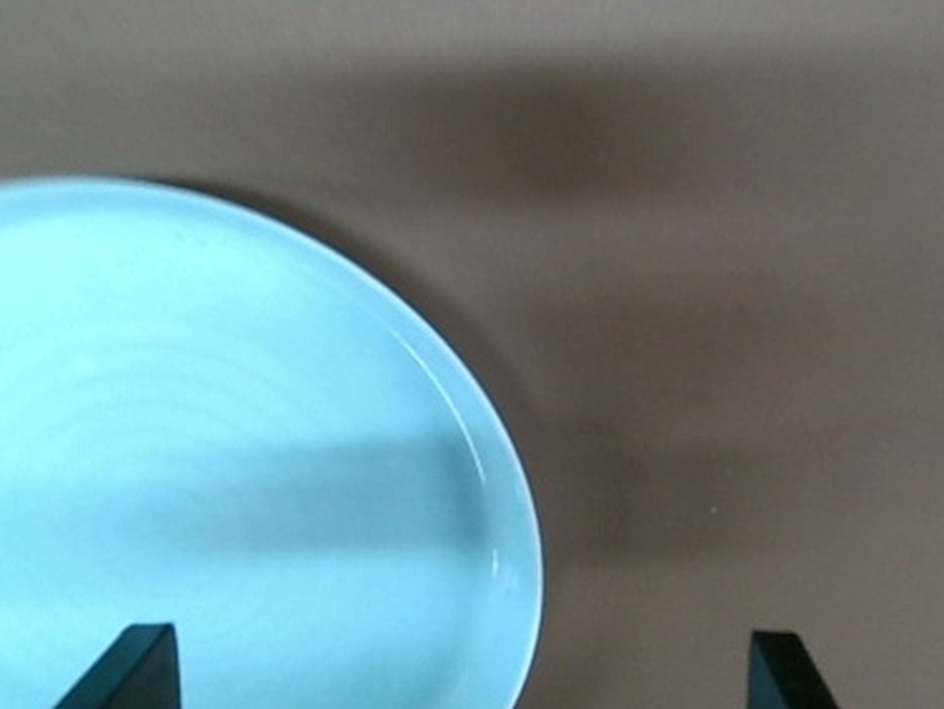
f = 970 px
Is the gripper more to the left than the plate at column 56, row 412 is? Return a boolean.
false

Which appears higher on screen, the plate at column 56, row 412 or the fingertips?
the plate at column 56, row 412

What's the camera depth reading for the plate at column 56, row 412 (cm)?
around 22.6 centimetres

